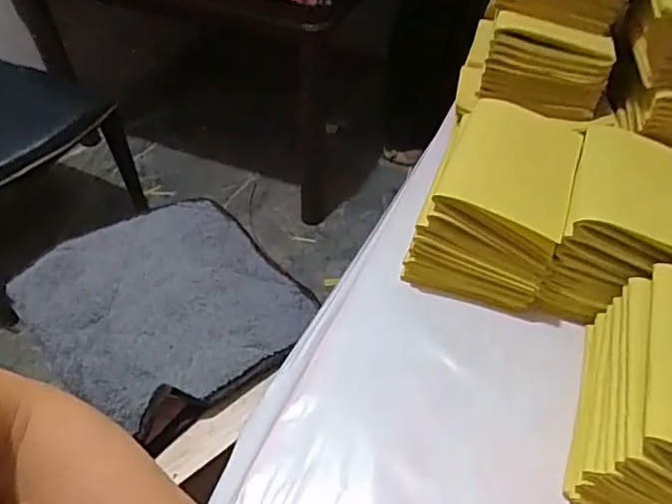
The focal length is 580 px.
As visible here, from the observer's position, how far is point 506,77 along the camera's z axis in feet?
1.982

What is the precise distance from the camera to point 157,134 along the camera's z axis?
2386 millimetres

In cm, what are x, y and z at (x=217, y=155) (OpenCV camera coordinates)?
(-49.7, -40.5, 245.5)

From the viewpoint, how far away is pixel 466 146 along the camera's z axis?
24.46 inches

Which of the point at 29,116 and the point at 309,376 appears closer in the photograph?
the point at 309,376

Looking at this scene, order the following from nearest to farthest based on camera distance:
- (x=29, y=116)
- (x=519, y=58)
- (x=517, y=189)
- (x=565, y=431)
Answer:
(x=565, y=431) < (x=519, y=58) < (x=517, y=189) < (x=29, y=116)

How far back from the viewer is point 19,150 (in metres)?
1.361

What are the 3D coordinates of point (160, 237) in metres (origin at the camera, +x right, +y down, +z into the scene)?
(-0.257, -0.021, 0.852)

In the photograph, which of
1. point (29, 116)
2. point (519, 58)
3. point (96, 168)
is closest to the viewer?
point (519, 58)

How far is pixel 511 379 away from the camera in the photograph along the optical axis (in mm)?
493

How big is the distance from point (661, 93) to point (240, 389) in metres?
0.546

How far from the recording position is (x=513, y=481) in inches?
17.43

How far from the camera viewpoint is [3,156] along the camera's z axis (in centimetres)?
135.7

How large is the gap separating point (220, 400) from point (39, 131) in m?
0.993

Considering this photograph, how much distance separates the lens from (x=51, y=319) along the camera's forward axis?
0.768 metres

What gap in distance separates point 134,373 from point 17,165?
92.9 cm

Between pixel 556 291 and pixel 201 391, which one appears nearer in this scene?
pixel 556 291

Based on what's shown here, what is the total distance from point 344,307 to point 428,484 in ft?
0.592

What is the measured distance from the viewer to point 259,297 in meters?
0.795

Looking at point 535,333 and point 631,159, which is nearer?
point 535,333

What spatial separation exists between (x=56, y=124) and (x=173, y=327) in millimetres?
856

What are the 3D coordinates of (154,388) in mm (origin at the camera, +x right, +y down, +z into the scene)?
(-207, 156, 664)

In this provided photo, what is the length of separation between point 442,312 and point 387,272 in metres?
0.068
